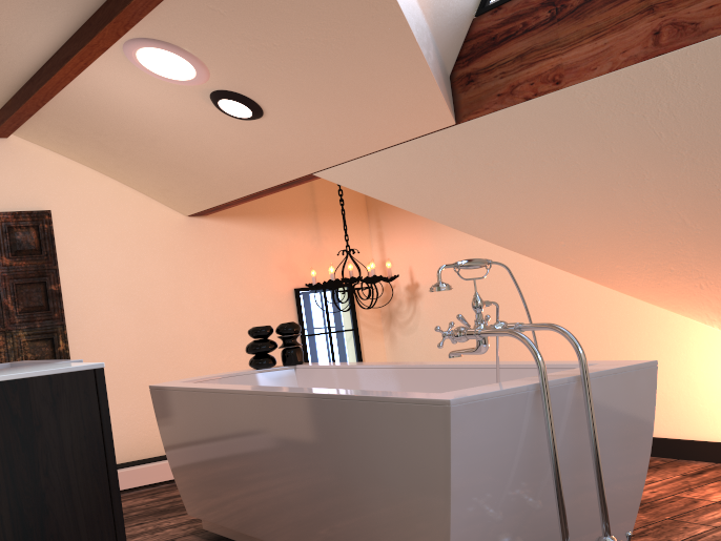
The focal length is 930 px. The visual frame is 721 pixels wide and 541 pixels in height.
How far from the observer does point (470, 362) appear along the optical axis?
341cm

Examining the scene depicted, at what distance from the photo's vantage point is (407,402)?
2.49 meters

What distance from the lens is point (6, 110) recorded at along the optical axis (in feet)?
15.6

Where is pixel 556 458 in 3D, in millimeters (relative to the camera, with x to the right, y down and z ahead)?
(520, 500, 2467)

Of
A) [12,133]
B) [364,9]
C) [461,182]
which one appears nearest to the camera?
[364,9]

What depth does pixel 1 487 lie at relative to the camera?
195 centimetres

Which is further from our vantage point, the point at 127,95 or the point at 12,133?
the point at 12,133

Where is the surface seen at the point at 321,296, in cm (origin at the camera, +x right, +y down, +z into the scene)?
(-26, 18, 619)

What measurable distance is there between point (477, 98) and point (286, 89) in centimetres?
79

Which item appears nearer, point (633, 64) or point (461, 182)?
point (633, 64)

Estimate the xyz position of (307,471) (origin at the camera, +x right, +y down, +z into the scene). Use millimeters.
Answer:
(-172, 649, 2987)

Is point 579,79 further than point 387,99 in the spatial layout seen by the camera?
No

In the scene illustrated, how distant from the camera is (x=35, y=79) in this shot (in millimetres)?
4284

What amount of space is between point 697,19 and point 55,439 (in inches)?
81.7

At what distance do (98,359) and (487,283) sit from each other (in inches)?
90.8

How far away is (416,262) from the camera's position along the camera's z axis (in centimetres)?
605

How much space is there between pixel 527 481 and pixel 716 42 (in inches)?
52.9

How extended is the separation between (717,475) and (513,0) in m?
2.23

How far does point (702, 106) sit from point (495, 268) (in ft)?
8.71

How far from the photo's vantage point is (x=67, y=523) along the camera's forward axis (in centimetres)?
202

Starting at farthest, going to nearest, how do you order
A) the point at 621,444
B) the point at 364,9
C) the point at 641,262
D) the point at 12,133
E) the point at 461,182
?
1. the point at 12,133
2. the point at 461,182
3. the point at 641,262
4. the point at 364,9
5. the point at 621,444

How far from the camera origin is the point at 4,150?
203 inches

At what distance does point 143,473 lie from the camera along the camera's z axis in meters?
5.16
